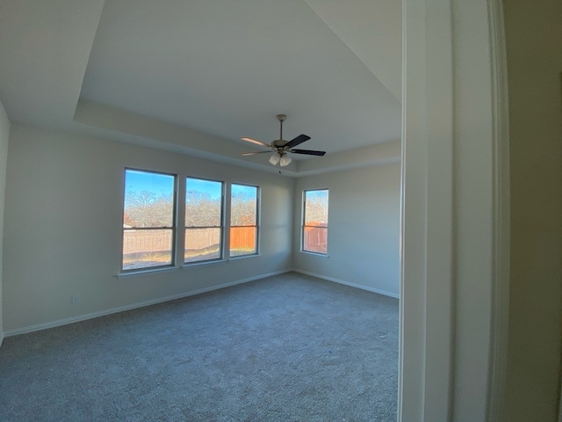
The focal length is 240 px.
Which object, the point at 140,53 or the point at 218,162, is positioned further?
the point at 218,162

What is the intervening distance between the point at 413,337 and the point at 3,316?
4.45 m

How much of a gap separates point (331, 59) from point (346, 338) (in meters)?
3.13

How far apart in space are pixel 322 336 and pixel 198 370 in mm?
1536

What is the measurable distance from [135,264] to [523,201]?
4615 millimetres

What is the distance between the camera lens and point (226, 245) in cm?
511

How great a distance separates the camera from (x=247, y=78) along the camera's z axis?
239cm

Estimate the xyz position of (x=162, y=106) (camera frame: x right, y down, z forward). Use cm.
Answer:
(-155, -136, 311)

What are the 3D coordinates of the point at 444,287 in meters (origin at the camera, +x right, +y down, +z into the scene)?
(0.30, 0.14, 0.43)

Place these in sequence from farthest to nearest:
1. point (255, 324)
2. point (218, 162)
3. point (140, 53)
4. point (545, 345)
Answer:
point (218, 162), point (255, 324), point (140, 53), point (545, 345)

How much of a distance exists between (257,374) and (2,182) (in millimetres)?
3550

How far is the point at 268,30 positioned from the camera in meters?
1.79

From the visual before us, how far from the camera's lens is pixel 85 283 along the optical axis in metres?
3.43

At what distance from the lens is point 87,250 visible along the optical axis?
3.45m

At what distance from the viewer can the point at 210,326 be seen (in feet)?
10.7

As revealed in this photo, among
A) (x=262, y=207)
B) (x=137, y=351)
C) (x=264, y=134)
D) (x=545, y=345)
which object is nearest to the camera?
(x=545, y=345)

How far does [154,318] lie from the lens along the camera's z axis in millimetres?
3449

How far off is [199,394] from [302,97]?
3.12 meters

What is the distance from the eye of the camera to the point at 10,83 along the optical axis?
81.1 inches

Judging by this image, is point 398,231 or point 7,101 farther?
point 398,231

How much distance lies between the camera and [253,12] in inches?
64.5

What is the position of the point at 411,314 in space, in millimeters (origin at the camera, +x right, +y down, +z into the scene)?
(259, 205, 470)
